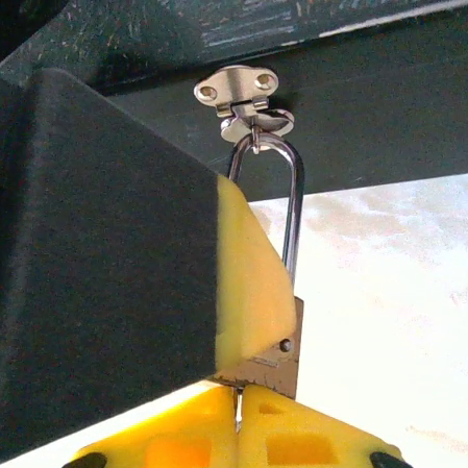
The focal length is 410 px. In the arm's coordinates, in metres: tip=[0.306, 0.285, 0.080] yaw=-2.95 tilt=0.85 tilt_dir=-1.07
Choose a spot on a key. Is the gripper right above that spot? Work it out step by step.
Key: pixel (238, 404)
Where the gripper would land: (238, 404)
Offset right in the image: about 0.004 m
Offset up in the image: about 0.000 m
Image right, in the arm's axes = (cos(yaw), sin(yaw)) = (cos(-2.95), sin(-2.95)) = (-0.982, -0.190)
Image up, in the arm's axes = (-sin(yaw), cos(yaw)) = (0.190, -0.982)
Move = offset right * image right + offset up * image up = 0.004 * (-0.982, -0.190) + 0.000 * (0.190, -0.982) = (-0.004, -0.001) m
Target = tip + move = (0.306, 0.285) + (-0.004, -0.001) = (0.302, 0.284) m
Length of the move = sqrt((-0.004)^2 + (-0.001)^2) = 0.004 m
Lined up (within 0.02 m)? 0.004 < 0.02, so yes
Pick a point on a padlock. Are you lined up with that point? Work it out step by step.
Padlock: pixel (284, 360)
Where the gripper would land: (238, 404)
Offset right in the image: about 0.010 m
Offset up in the image: about 0.010 m
Image right, in the arm's axes = (cos(yaw), sin(yaw)) = (cos(-2.95), sin(-2.95)) = (-0.982, -0.190)
Image up, in the arm's axes = (-sin(yaw), cos(yaw)) = (0.190, -0.982)
Move = offset right * image right + offset up * image up = 0.010 * (-0.982, -0.190) + 0.010 * (0.190, -0.982) = (-0.008, -0.012) m
Target = tip + move = (0.306, 0.285) + (-0.008, -0.012) = (0.298, 0.273) m
Length of the move = sqrt((-0.008)^2 + (-0.012)^2) = 0.014 m
Lined up (within 0.02 m)? 0.014 < 0.02, so yes
